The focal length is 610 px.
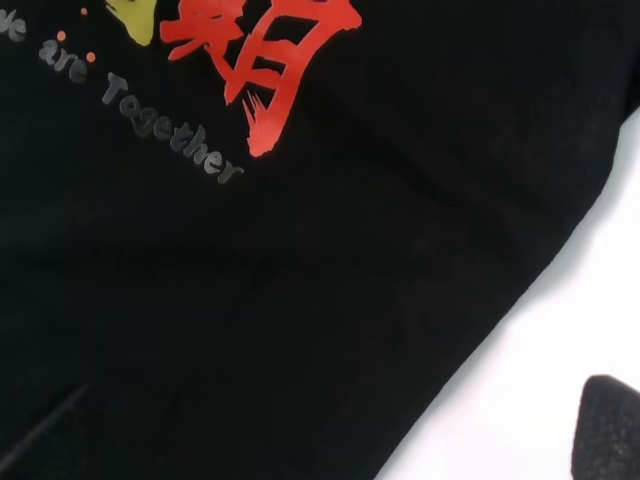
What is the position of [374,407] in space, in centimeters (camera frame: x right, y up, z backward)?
(2.1, -6.8, -25.1)

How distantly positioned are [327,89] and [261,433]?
0.147m

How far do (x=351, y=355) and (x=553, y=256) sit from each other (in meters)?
0.088

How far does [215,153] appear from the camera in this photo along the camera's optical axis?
0.826 ft

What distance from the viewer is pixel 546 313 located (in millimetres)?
235

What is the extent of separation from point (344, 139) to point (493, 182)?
0.059 meters

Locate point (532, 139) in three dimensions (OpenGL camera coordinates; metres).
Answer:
(0.077, 0.038, -0.225)

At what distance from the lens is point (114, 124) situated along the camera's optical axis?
26.1 cm

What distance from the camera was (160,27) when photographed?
9.80 inches

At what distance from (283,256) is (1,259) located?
13.3cm

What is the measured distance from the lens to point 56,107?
267 mm

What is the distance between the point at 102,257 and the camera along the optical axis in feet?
0.881

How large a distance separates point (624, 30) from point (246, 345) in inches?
7.33

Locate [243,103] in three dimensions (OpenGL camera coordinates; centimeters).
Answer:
(-3.2, 5.6, -24.6)

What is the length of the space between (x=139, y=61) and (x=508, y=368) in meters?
0.195

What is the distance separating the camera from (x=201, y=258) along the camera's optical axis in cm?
26.0

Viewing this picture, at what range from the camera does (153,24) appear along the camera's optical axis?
0.249 metres

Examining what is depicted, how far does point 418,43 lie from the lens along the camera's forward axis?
22.7 centimetres
